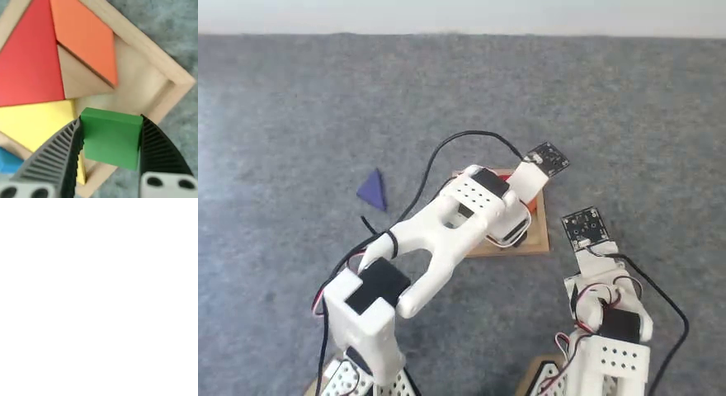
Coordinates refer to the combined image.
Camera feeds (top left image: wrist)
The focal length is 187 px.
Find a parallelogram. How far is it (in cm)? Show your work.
Position in the image: (85, 37)
Opposite edges: (73, 55), (101, 21)
Size in the image = sqrt((101 - 73)^2 + (55 - 21)^2) = 44 px
Actual size ≈ 2.5 cm
Distance = focal length * actual size / size in the image = 187 * 2.5 / 44 = 10.6 cm
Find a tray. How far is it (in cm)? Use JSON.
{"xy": [170, 78], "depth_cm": 11.4}
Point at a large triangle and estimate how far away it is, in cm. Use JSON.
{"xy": [26, 70], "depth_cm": 11.4}
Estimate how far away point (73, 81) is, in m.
0.116
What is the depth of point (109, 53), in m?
0.113
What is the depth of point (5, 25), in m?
0.108
